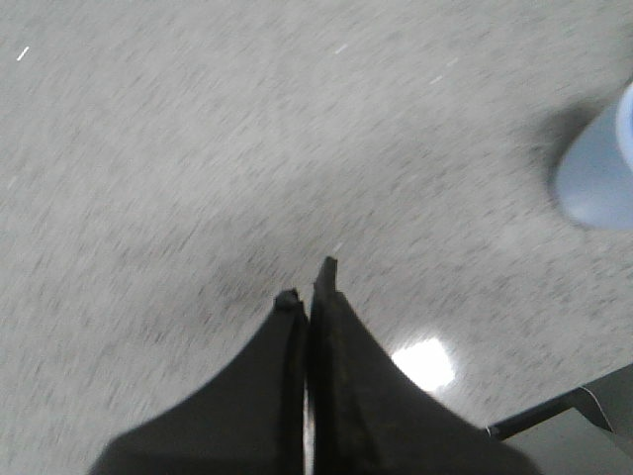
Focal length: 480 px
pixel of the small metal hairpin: No small metal hairpin in view.
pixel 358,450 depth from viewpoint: 6.2 centimeters.
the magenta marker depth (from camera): Not in this picture.
